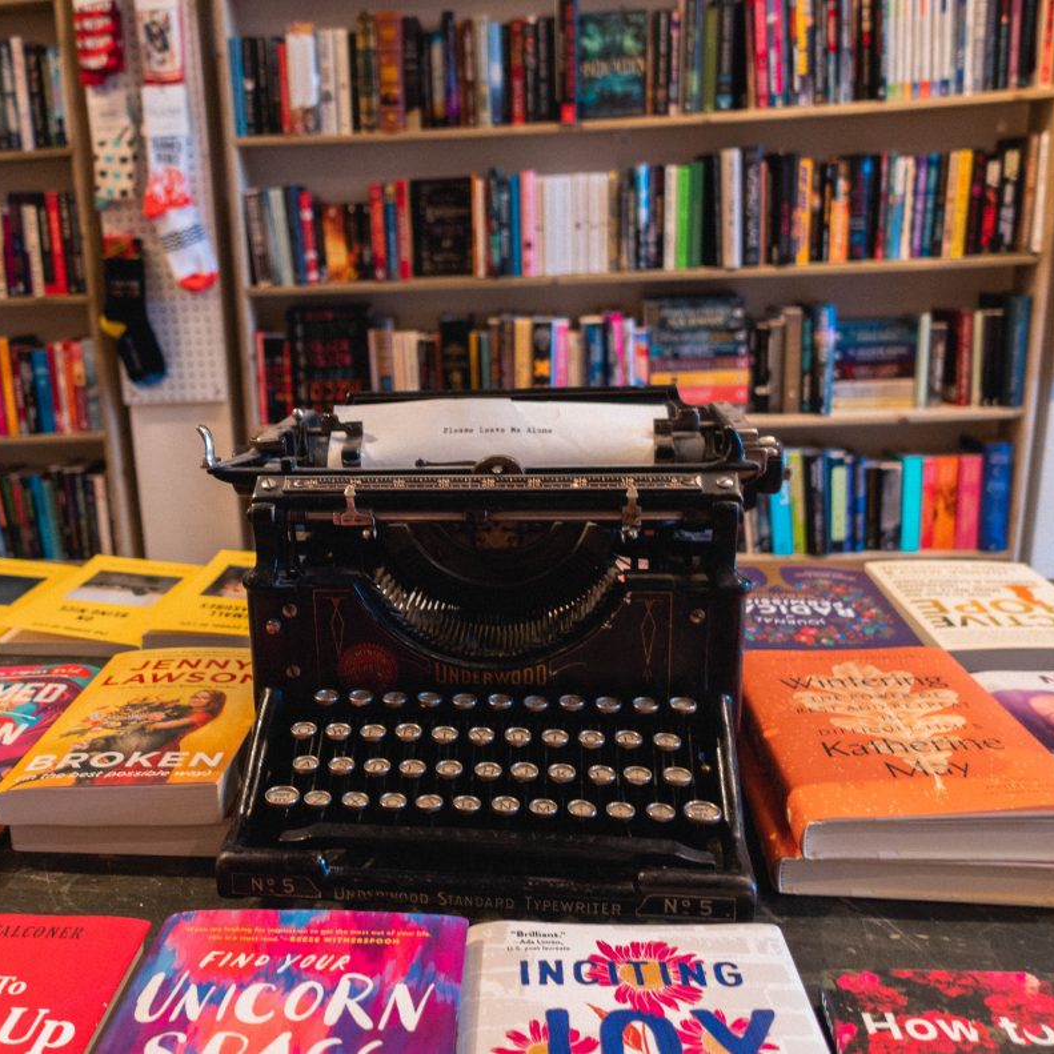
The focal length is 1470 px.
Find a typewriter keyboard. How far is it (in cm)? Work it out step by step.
Location: (500, 762)
Edge pixels: (271, 758), (717, 770)
Span in pixels = √((717 - 271)² + (770 - 758)²) = 446 px
True span ≈ 24.9 cm
Distance = focal length · true span / span in pixels = 1470 · 24.9 / 446 = 82.1 cm
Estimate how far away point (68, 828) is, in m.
0.831
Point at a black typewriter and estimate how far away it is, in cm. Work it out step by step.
Location: (497, 654)
Edge pixels: (432, 908), (566, 392)
Span in pixels = √((566 - 432)² + (908 - 392)²) = 533 px
True span ≈ 30.6 cm
Distance = focal length · true span / span in pixels = 1470 · 30.6 / 533 = 84.4 cm
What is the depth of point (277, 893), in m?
0.774
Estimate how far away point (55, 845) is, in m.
0.833
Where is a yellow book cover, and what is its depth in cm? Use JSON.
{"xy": [139, 745], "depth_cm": 86.1}
